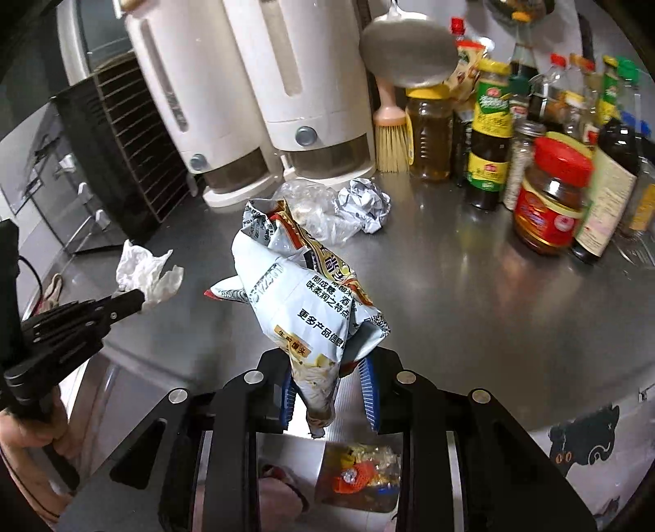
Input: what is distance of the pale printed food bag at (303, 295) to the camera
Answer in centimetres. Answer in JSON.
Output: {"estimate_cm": 8.1}
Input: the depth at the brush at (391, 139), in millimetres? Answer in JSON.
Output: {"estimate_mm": 321}
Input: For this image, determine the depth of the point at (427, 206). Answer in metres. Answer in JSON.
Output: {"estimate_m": 0.292}
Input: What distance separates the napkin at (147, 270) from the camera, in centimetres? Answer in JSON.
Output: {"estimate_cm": 18.1}
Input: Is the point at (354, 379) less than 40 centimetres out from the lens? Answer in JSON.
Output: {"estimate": true}
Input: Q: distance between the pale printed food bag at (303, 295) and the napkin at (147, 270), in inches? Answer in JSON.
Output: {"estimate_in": 7.1}
